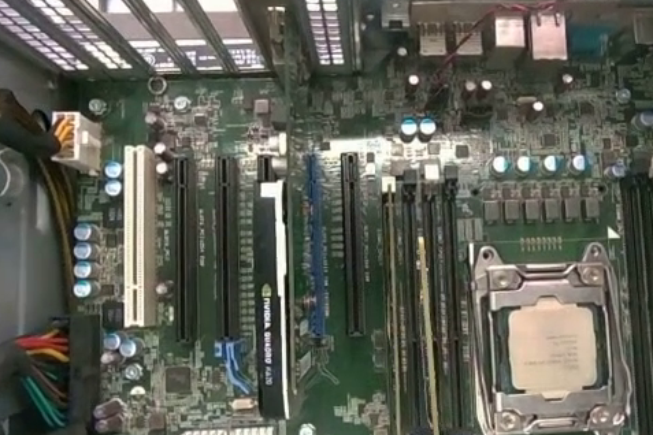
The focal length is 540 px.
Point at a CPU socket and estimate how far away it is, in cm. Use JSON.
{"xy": [551, 370], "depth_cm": 26.4}
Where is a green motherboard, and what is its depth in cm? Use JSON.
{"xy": [508, 160], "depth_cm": 27.9}
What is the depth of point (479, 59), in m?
0.275
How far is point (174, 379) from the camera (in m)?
0.260
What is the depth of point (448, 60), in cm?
27.2
